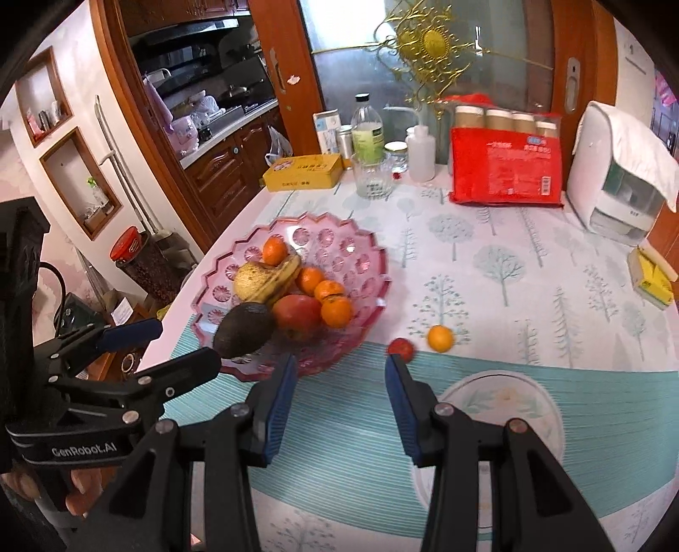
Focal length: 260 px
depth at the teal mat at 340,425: 28cm.
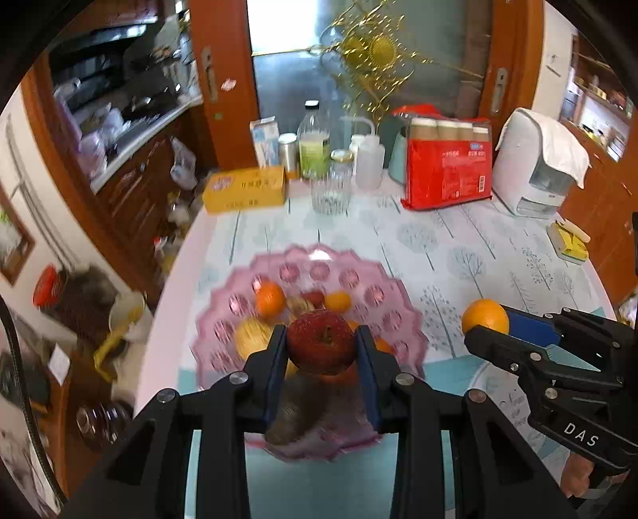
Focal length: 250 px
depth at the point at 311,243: 45cm.
